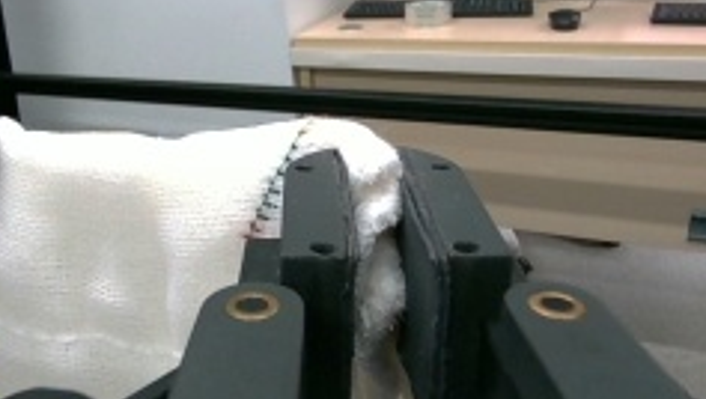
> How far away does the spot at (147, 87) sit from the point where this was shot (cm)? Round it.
About 123 centimeters from the camera.
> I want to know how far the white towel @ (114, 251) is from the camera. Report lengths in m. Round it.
Looks like 0.15 meters.
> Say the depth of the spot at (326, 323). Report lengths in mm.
I'd estimate 77 millimeters.
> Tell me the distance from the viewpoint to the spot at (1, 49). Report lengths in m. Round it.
Maybe 1.39 meters.
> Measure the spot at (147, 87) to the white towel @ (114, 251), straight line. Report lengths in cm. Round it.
Somewhere around 115 centimeters.
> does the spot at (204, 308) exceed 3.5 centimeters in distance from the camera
Yes
